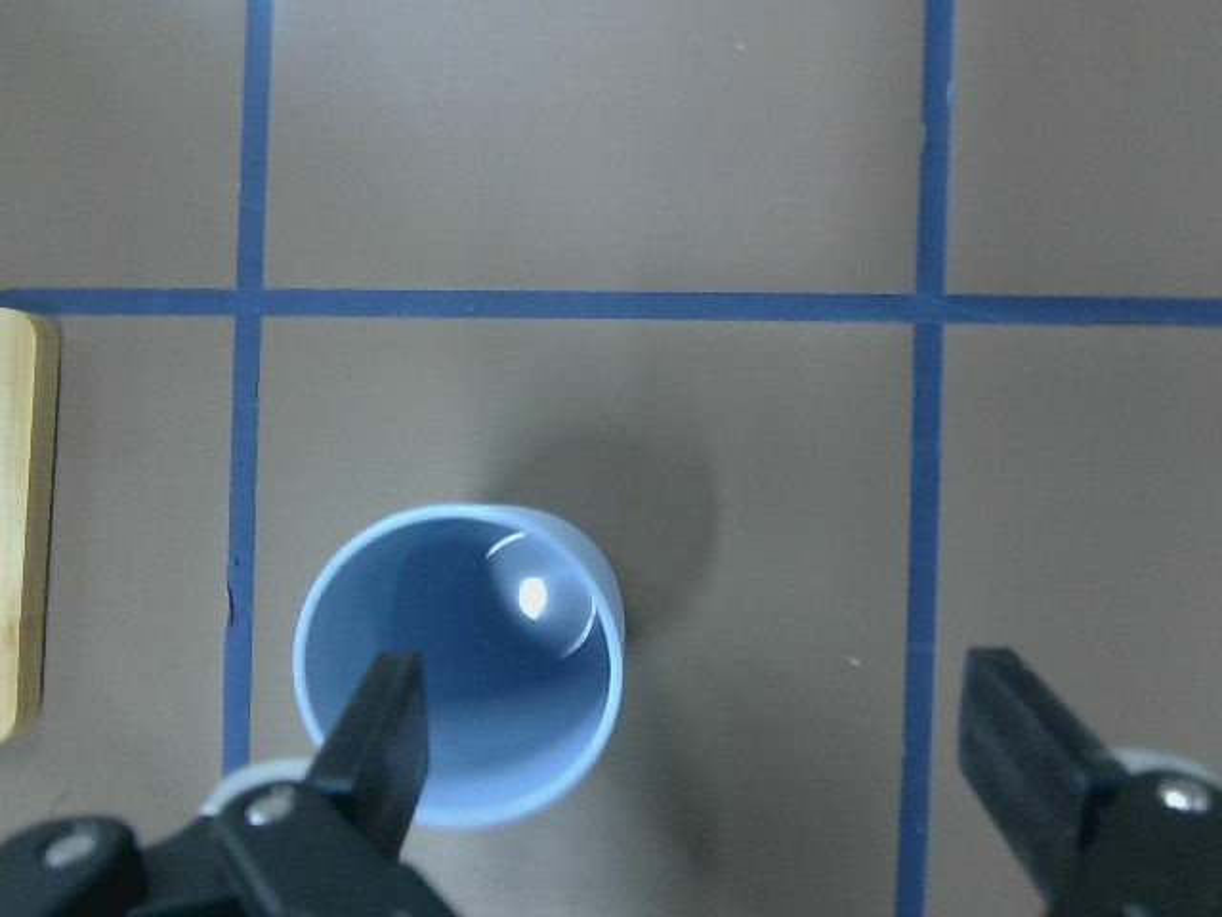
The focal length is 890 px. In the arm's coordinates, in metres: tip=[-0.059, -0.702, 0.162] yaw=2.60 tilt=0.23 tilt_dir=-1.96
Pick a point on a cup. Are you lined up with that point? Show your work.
Cup: at (503, 597)
Spot straight below the gripper: (686, 576)
Error right in the image ~ -0.064 m
Error up in the image ~ -0.007 m
Image right, in the arm's axes = (cos(yaw), sin(yaw)) = (cos(2.60), sin(2.60)) = (-0.857, 0.516)
Image up, in the arm's axes = (-sin(yaw), cos(yaw)) = (-0.516, -0.857)
Move = error right * image right + error up * image up = -0.064 * (-0.857, 0.516) + (-0.007) * (-0.516, -0.857) = (0.058, -0.027) m
Target = tip + move = (-0.059, -0.702) + (0.058, -0.027) = (-0.001, -0.729) m
Distance to move = sqrt(0.058**2 + (-0.027)**2) = 0.064 m
Lined up (within 0.02 m)? 0.064 >= 0.02, so no
